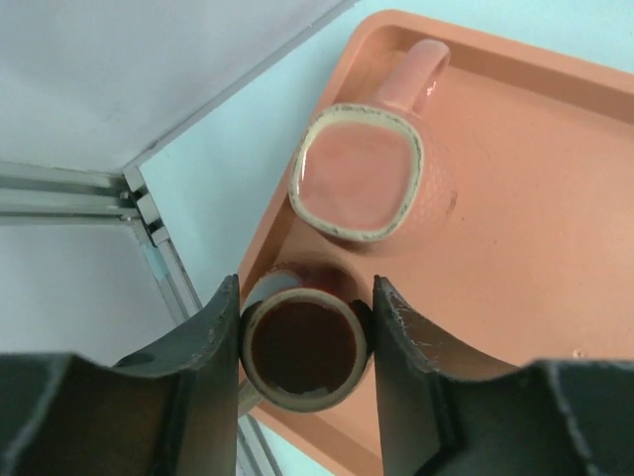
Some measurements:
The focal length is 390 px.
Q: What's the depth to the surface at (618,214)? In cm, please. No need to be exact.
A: 18 cm
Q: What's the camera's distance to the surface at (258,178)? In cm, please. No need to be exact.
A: 25 cm
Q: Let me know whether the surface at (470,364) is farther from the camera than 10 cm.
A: no
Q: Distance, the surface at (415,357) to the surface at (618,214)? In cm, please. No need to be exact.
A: 16 cm
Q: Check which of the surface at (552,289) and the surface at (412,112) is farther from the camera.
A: the surface at (552,289)
